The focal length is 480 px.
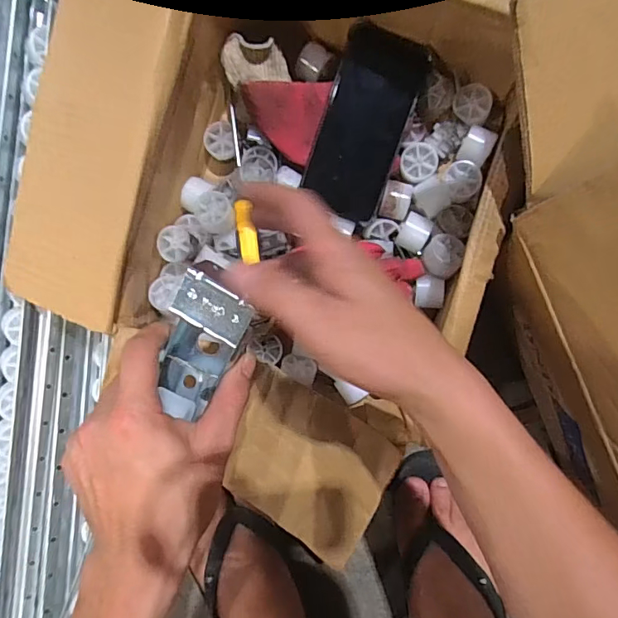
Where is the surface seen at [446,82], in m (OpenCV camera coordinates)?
(0.130, -0.213, 0.447)

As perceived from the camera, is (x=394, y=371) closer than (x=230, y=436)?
Yes

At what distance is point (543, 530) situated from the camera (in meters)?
0.211

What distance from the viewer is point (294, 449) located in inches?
15.98

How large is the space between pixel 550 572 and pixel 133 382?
0.224 m

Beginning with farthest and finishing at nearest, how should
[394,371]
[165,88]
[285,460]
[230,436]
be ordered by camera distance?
[285,460], [165,88], [230,436], [394,371]

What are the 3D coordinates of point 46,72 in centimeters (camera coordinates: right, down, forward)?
(-22.5, -20.3, 40.8)

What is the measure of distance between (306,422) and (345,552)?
112 mm

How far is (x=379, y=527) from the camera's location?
489mm

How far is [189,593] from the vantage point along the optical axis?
0.505m

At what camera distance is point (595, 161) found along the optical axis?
32.2cm

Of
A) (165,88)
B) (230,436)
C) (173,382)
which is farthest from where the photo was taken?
(165,88)

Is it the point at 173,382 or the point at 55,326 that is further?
the point at 55,326

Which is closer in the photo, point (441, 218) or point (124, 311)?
point (124, 311)

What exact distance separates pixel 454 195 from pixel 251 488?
1.090ft

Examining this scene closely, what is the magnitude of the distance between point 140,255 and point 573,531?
0.366 meters

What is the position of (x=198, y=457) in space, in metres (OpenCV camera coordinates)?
(-0.062, 0.084, 0.268)

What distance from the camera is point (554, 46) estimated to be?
286mm

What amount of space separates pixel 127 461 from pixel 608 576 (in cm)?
23.4

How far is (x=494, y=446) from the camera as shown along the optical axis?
22.2cm

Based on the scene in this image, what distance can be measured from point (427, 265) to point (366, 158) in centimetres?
11.5

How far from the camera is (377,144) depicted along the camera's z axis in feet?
1.452

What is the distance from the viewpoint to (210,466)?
0.890 ft
